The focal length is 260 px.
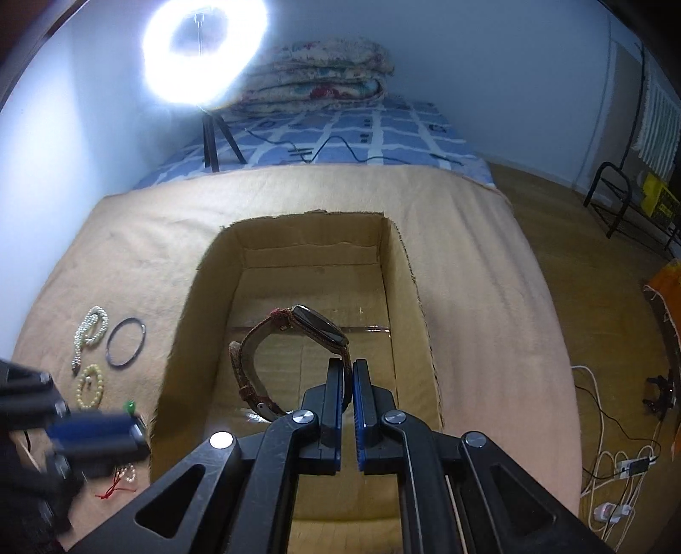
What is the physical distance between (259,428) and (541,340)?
11.26 inches

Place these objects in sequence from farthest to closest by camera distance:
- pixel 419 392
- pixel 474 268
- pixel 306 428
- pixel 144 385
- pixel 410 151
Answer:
pixel 410 151, pixel 474 268, pixel 144 385, pixel 419 392, pixel 306 428

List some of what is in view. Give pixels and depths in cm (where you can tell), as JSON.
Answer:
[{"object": "white pearl necklace", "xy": [90, 330]}, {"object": "ring light", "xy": [204, 47]}, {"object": "cream bead bracelet", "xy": [90, 386]}, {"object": "brown leather watch", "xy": [273, 354], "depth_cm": 21.8}, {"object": "green bead", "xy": [129, 406]}, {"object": "red-corded bracelet", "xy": [119, 481]}]

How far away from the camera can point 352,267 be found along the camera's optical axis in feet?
0.91

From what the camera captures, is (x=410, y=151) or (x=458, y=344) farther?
(x=410, y=151)

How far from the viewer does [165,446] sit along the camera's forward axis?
123 mm

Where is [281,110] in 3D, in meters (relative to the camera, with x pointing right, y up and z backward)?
(-0.240, 0.743, -0.837)

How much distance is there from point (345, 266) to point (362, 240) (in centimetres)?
3.3

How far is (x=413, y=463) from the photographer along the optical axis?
0.06 m

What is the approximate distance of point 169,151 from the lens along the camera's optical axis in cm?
70.3

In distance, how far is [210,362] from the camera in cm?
20.2

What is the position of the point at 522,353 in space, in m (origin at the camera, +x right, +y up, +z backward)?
(0.178, -0.057, -0.211)

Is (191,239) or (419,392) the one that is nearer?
(419,392)

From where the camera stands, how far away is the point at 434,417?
0.427 ft

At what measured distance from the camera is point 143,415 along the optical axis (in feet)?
0.59

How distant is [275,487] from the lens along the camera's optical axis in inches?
1.92

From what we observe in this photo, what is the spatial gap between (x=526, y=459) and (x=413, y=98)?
1563 mm

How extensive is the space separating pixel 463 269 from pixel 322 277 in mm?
160
